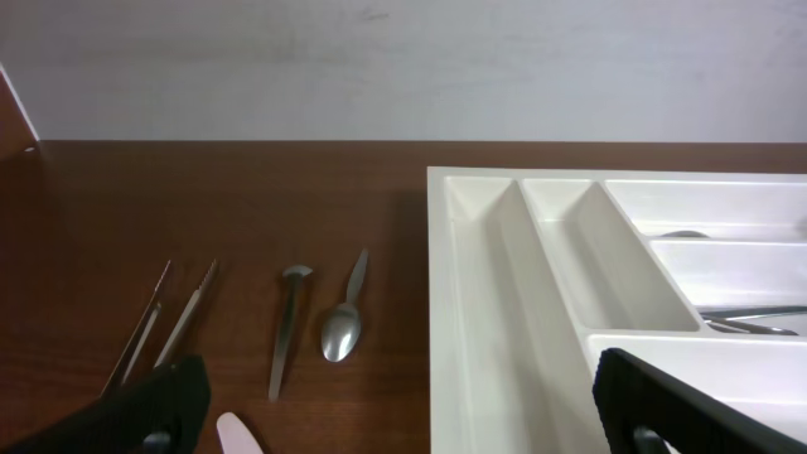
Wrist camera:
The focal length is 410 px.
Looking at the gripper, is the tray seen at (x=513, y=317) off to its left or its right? right
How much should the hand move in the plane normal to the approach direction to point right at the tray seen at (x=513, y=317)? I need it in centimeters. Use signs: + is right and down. 8.9, 14.0
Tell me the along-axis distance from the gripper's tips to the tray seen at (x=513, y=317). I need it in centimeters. 19.7
